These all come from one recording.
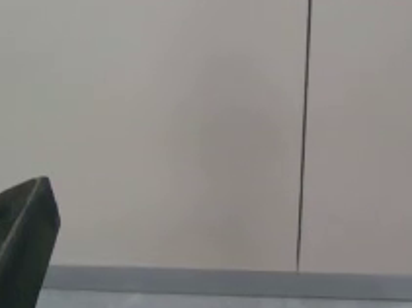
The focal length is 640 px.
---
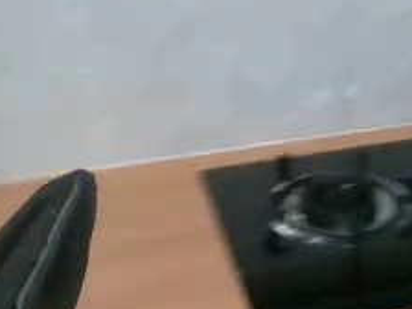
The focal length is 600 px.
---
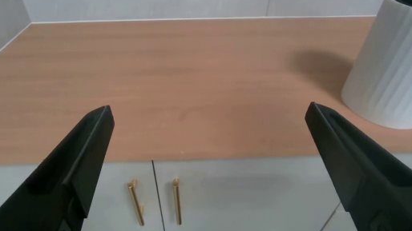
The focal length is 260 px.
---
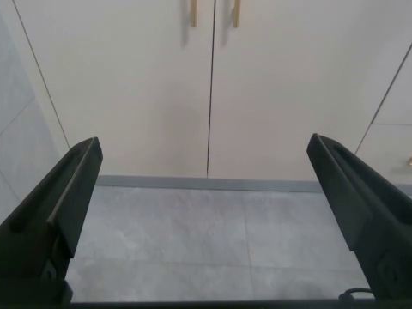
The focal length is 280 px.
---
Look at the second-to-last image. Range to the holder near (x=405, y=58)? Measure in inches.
approximately 16.6 inches

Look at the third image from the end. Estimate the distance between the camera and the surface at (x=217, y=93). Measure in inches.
approximately 40.9 inches

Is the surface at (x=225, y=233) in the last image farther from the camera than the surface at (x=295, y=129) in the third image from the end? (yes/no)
no

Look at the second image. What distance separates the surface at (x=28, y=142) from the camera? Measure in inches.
approximately 40.3 inches

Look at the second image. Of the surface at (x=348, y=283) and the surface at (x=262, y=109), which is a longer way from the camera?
the surface at (x=262, y=109)

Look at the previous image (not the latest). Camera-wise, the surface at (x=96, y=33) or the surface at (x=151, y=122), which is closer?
the surface at (x=151, y=122)

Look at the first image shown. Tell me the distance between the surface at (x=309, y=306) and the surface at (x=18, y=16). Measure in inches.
approximately 23.2 inches

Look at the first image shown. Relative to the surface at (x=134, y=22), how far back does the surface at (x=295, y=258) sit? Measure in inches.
approximately 7.8 inches

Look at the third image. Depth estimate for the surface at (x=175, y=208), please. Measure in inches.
approximately 20.5 inches

